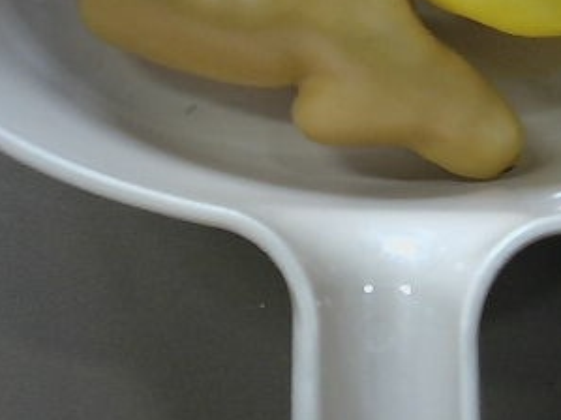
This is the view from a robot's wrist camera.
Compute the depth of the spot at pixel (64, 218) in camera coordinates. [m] 0.219 meters
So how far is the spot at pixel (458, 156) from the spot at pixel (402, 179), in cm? 1.8 centimeters
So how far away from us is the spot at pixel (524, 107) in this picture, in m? 0.201 meters
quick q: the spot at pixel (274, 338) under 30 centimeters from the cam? yes
